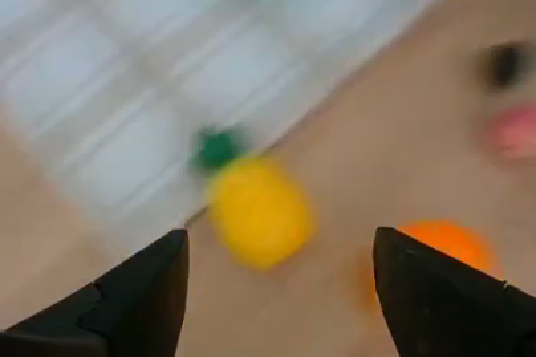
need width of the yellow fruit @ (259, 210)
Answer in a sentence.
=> Measured across, the yellow fruit @ (259, 210) comes to 4.5 cm.
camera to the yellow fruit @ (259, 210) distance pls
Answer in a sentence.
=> Looking through the camera, the yellow fruit @ (259, 210) is about 19.8 cm away.
